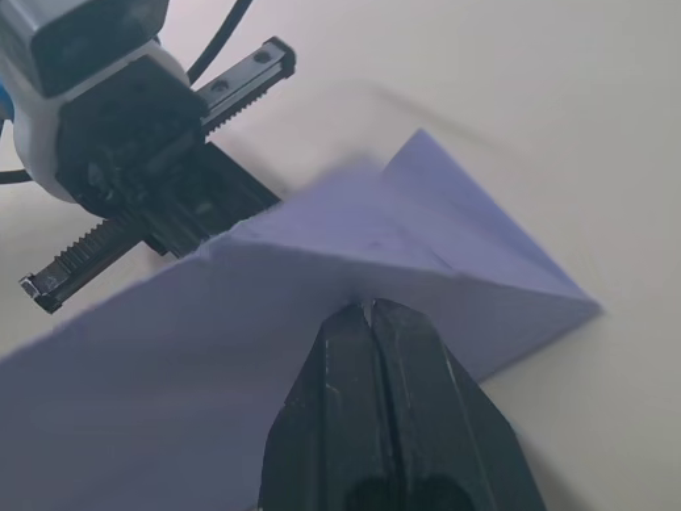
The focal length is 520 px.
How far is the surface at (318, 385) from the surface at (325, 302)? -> 22 mm
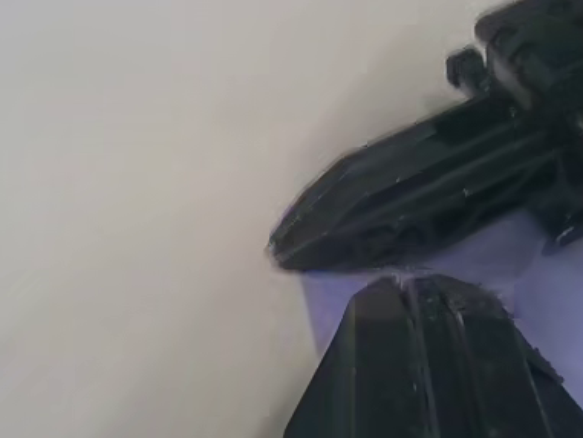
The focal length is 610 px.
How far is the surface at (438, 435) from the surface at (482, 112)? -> 94 mm
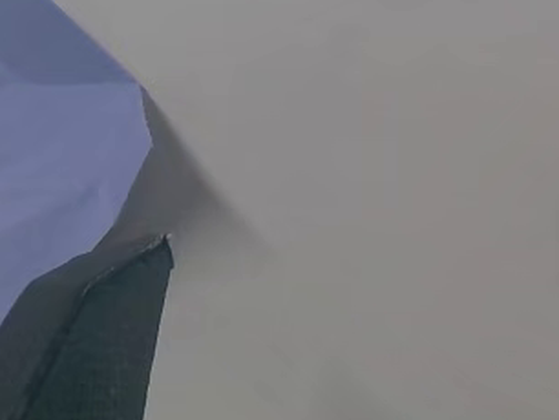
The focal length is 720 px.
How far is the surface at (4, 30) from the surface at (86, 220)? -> 86 mm
